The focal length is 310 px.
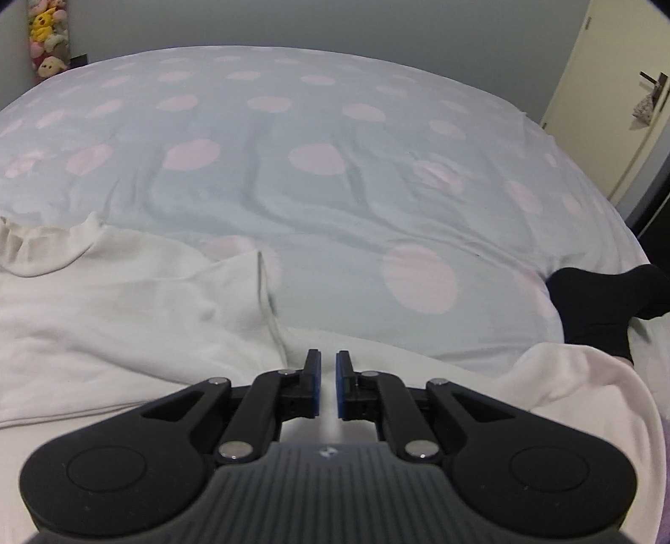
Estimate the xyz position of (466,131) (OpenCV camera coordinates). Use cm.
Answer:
(24.8, -26.6, 51.9)

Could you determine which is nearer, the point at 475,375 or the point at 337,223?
the point at 475,375

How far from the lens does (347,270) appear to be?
0.839 ft

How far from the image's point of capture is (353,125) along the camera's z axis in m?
0.430

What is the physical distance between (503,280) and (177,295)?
29.4cm

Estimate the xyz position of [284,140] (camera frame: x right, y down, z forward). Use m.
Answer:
(-0.063, -0.166, 0.372)

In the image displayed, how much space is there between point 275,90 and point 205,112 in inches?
5.92

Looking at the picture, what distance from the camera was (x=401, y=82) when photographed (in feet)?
2.174

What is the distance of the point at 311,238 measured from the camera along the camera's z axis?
0.891ft

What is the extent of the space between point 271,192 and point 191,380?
196 mm

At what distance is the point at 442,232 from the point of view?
0.309m

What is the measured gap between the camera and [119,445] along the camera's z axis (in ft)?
0.157

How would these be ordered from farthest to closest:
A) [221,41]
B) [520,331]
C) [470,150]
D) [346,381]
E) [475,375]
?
[221,41] > [470,150] > [520,331] > [475,375] > [346,381]

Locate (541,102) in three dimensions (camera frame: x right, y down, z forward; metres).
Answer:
(1.311, -1.087, 1.473)

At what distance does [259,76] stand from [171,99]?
0.195 metres

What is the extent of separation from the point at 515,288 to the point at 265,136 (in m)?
0.341

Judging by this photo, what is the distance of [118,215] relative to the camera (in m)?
0.250

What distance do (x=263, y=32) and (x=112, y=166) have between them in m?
1.387

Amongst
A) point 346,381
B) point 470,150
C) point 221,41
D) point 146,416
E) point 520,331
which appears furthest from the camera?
point 221,41

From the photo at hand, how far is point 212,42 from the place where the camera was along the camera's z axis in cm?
120.2

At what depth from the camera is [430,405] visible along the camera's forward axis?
82mm

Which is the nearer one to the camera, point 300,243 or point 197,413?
point 197,413

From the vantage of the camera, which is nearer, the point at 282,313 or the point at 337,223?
the point at 282,313
